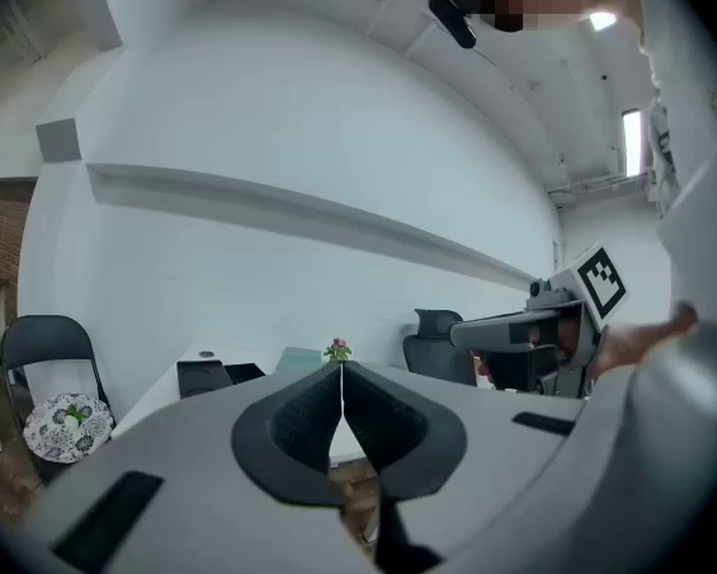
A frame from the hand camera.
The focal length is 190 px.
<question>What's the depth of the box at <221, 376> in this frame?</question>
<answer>42.8 cm.</answer>
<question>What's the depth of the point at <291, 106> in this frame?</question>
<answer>61.6 cm.</answer>
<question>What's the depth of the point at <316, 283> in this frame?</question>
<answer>89.2 cm.</answer>
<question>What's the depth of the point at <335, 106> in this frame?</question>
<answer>70.8 cm.</answer>
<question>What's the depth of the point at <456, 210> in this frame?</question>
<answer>110.6 cm.</answer>
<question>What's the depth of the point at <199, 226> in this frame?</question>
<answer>63.2 cm.</answer>
